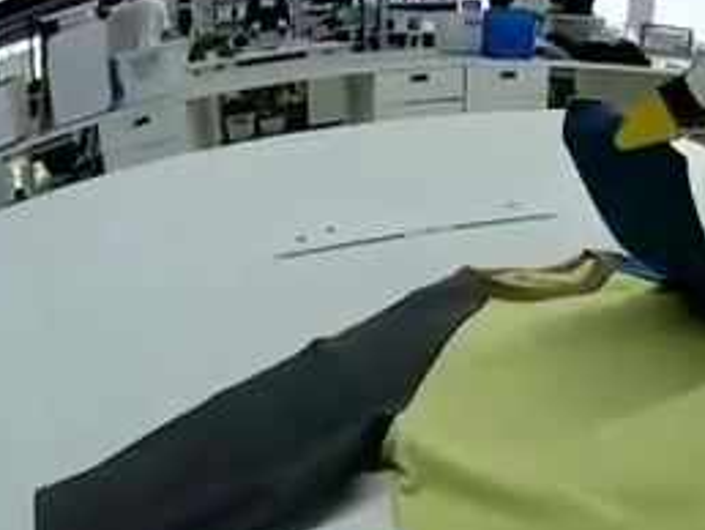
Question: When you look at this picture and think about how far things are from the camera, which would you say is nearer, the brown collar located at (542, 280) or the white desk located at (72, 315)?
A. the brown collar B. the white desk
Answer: A

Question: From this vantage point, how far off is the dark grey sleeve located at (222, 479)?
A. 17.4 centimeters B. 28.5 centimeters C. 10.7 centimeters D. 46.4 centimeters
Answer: B

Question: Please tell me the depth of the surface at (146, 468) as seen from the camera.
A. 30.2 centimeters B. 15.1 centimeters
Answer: A

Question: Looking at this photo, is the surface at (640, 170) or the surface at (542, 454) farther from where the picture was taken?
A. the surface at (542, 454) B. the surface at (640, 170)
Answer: B

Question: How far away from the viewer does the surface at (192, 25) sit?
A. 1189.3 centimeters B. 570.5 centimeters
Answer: B

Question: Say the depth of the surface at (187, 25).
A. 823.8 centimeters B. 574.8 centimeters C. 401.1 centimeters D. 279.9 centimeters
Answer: B

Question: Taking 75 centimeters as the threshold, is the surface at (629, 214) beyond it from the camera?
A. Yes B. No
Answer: B

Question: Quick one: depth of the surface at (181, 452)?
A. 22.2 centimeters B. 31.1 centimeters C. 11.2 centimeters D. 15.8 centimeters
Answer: B

